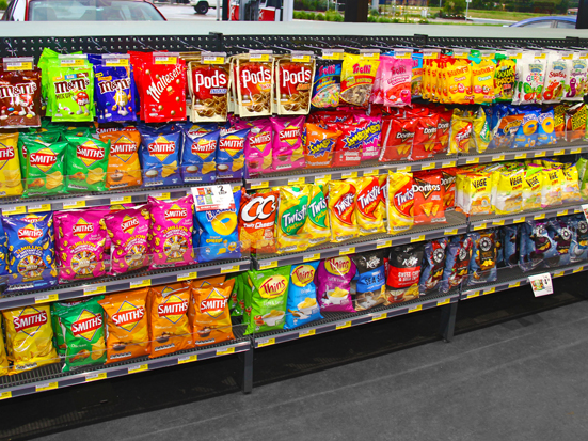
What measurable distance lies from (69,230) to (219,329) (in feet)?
3.08

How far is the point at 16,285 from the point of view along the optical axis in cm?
251

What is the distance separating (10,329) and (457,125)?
2787 mm

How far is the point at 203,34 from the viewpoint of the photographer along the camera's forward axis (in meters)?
3.00

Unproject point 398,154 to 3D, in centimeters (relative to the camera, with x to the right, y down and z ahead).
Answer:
(64, -41, 336)

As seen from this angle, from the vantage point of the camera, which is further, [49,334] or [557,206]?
[557,206]

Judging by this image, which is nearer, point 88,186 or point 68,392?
point 88,186

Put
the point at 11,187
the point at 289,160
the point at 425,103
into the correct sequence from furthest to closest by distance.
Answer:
the point at 425,103
the point at 289,160
the point at 11,187

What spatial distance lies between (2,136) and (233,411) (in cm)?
181

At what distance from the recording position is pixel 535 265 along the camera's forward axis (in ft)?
13.1

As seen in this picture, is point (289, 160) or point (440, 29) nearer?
point (289, 160)

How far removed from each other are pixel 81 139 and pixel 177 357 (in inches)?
47.6

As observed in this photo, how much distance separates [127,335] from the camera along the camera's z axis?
2787mm

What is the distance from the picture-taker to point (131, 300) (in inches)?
109

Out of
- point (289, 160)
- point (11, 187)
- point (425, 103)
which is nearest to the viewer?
point (11, 187)

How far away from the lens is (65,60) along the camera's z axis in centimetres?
248

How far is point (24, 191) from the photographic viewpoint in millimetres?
2522

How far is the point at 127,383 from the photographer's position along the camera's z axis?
126 inches

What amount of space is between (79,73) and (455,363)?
276 centimetres

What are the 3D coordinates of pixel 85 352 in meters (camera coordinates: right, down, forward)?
(-1.03, 0.66, 2.70)

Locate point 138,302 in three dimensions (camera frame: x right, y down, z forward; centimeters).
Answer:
(-80, 42, 279)

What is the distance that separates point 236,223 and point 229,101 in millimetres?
650

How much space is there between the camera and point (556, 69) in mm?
3561
